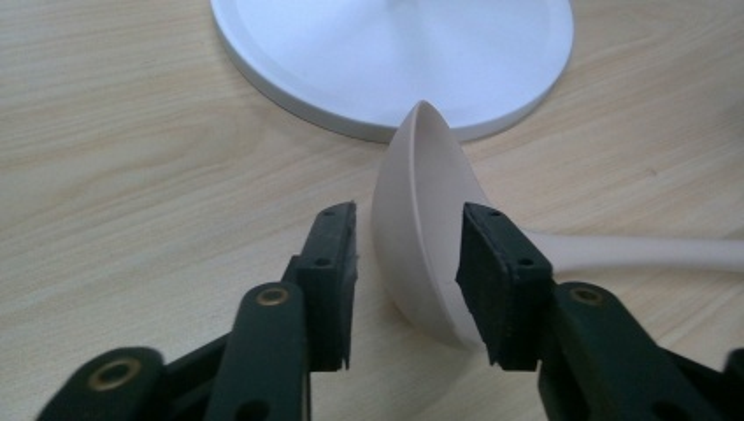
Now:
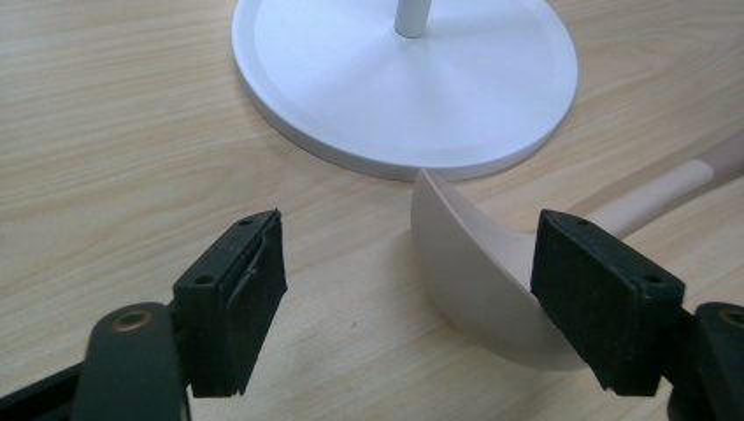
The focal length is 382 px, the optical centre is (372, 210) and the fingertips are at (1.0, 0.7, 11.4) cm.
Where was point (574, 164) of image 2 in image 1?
[563, 131]
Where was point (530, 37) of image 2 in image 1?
out of view
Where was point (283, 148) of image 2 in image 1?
[262, 107]
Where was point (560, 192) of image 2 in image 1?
[547, 158]
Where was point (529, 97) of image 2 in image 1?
[520, 60]
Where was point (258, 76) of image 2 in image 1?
[237, 31]
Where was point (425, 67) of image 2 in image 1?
[414, 28]
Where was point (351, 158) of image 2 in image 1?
[335, 120]
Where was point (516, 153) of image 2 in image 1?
[504, 117]
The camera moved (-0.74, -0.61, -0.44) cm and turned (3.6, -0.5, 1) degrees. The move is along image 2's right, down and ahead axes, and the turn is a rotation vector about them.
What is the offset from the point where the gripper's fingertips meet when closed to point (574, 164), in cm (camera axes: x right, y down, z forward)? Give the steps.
In image 1: (563, 131)
Lens distortion: small
With the camera's turn undone = (563, 131) rotated by (-3.6, 0.5, -1) degrees = (564, 152)
Parallax in y = 152 - 164 = -12 px
Pixels from centre = 152 - 210 = -58 px
Depth = (focal length * move down - pixels from centre * move ahead) / parallax = (382 * (-0.61) - (-58) * (-0.44)) / (-12) = (-233.02 - 25.52) / (-12) = -258.54 / (-12) = 21.5 cm
Right of the camera = (x - centre x) * depth / focal length = (574 - 372) * 21.5 / 382 = 11.4 cm
Down from the camera = (y - centre y) * depth / focal length = (164 - 210) * 21.5 / 382 = -2.6 cm
From the fingertips = (right, down, depth) - fingertips = (11.4, -2.6, 21.5) - (1.0, 0.7, 11.4) = (10.4, -3.3, 10.1) cm
Would closing now pinch that exact spot? no
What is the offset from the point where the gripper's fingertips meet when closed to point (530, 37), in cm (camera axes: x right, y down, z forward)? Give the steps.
In image 1: out of view, so can't triangulate
Estimated depth: about 24.0 cm
Right of the camera: about 10.0 cm
Down from the camera: about -11.0 cm
From the fingertips = (right, down, depth) - fingertips = (10.0, -11.0, 24.0) - (1.0, 0.7, 11.4) = (9.0, -11.7, 12.6) cm
Would closing now pinch that exact spot? no
